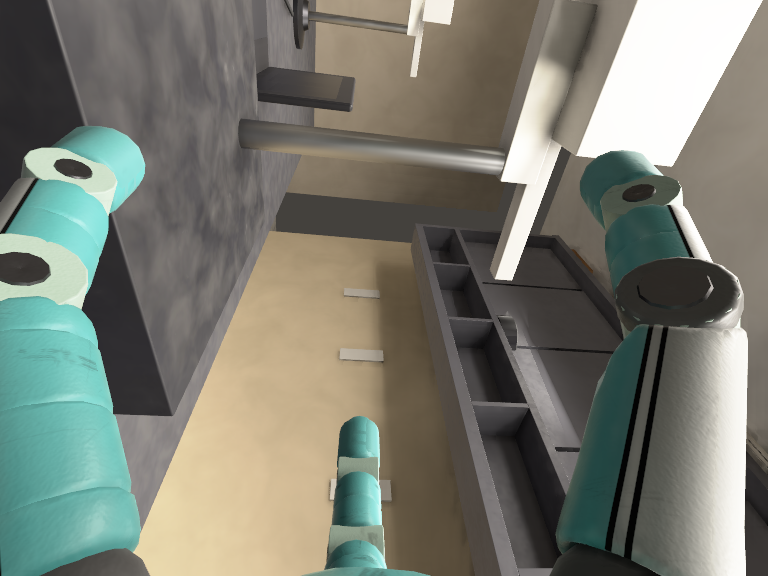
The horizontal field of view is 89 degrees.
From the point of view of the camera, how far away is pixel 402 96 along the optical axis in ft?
14.304

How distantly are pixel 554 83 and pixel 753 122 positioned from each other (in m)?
2.280

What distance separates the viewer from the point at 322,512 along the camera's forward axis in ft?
5.837

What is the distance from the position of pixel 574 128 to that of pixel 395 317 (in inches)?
101.56

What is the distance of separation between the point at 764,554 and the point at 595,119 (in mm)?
2021

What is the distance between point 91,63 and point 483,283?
280.1 centimetres

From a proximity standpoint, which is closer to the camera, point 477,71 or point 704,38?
point 704,38

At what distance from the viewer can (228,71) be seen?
16.87 inches

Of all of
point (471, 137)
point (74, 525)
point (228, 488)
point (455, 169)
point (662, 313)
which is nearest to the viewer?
point (74, 525)

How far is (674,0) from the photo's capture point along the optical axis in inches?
14.23

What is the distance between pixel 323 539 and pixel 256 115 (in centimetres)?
174.6

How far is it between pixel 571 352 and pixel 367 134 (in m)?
2.228

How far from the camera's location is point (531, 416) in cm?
177.6

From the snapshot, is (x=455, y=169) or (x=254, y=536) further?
(x=254, y=536)

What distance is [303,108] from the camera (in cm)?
210.8

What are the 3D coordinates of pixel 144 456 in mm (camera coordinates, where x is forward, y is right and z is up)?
(597, -365, -257)

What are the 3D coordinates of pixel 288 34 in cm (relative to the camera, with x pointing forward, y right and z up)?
(152.1, -37.1, 98.4)

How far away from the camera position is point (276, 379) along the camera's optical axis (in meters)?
2.368

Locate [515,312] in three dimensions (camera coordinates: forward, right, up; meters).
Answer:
(2.594, 0.870, -0.162)

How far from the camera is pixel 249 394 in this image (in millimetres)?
2256

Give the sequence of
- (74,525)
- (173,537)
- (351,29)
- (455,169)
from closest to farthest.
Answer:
(74,525)
(455,169)
(173,537)
(351,29)

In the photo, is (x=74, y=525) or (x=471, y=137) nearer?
(x=74, y=525)

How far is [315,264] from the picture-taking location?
346.5cm
